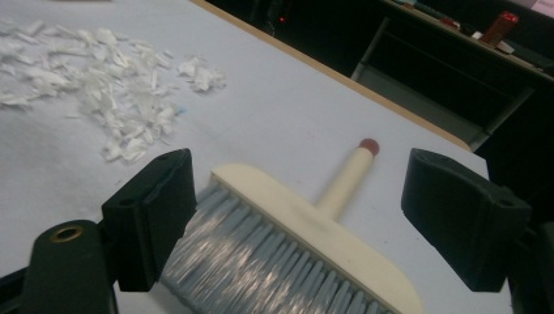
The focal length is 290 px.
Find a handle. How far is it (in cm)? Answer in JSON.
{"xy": [342, 186], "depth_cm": 26.1}
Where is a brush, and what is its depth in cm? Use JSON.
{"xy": [265, 258], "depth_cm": 17.6}
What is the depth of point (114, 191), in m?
0.185
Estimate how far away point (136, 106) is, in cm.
25.6
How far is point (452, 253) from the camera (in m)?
0.076
